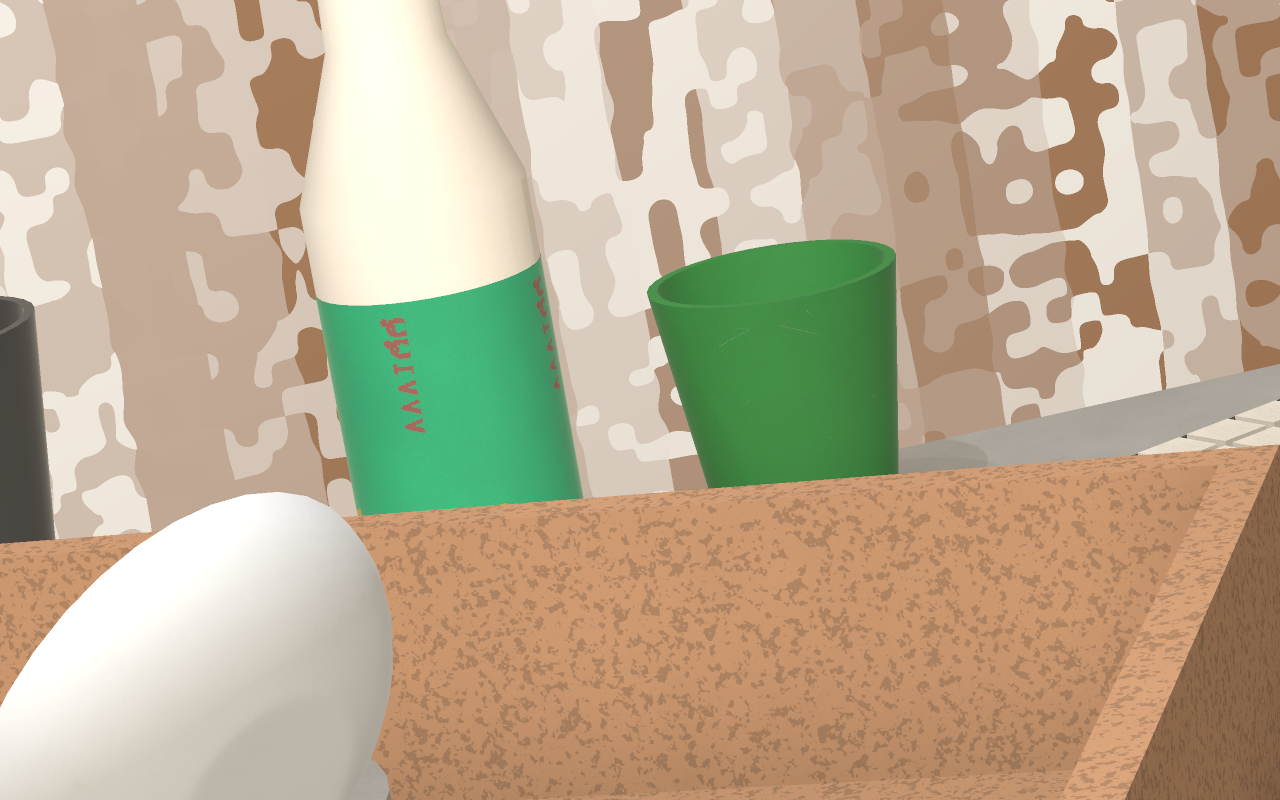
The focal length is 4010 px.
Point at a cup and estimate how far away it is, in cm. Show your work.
Location: (786, 360)
Edges: (671, 371), (896, 353)
Apparent size = √((896 - 671)² + (371 - 353)²) = 226 px
Actual size ≈ 6.4 cm
Distance from the camera = focal length × actual size / apparent size = 4010 × 6.4 / 226 = 113.6 cm
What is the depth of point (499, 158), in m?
1.034
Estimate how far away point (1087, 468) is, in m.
0.924
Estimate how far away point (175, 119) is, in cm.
145.5
